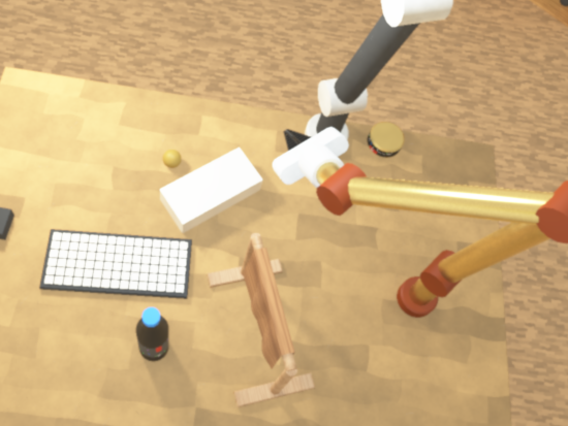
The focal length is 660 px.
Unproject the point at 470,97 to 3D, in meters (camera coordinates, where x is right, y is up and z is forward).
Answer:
(0.708, 0.441, 2.519)

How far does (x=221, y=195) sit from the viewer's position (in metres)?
1.431

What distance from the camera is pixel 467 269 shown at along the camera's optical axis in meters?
1.191

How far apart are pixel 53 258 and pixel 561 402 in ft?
5.213

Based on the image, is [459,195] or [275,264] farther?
[275,264]

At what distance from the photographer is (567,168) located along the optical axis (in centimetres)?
245.1

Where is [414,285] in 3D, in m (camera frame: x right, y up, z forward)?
(0.272, -0.150, 1.400)

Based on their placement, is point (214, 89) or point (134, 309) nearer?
point (134, 309)

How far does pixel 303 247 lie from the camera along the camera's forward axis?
1471 millimetres

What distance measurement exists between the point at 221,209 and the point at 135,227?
0.191m

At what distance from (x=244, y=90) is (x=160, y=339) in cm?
136.5

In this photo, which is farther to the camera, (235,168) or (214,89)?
(214,89)

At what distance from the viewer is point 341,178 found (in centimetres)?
111.2

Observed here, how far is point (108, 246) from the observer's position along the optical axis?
138.5 centimetres

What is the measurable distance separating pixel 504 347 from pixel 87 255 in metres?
0.908

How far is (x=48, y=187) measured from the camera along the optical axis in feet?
4.706

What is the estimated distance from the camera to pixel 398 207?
3.521 ft
